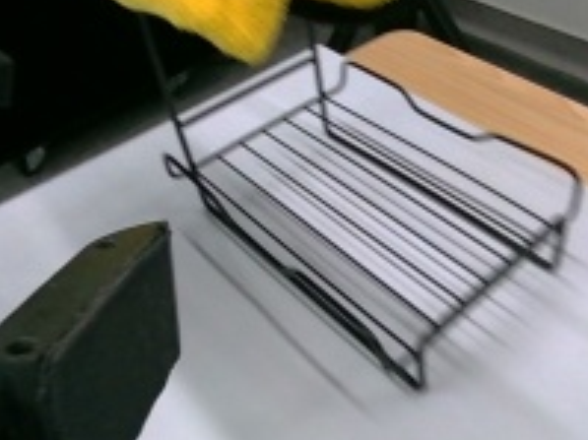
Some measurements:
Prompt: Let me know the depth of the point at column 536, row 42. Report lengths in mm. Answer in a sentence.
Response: The point at column 536, row 42 is at a depth of 1592 mm.

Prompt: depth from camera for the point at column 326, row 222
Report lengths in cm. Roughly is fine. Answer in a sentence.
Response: The z-distance from the camera to the point at column 326, row 222 is 40 cm.

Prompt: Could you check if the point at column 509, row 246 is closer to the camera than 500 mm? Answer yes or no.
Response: yes

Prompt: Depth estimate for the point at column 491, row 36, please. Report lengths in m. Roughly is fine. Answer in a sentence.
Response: Seen from the camera, the point at column 491, row 36 lies at a depth of 1.67 m.

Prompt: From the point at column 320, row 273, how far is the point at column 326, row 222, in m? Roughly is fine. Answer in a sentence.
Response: Going straight from the point at column 320, row 273 to the point at column 326, row 222 covers 0.04 m.

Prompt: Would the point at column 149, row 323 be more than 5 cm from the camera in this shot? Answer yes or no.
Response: yes

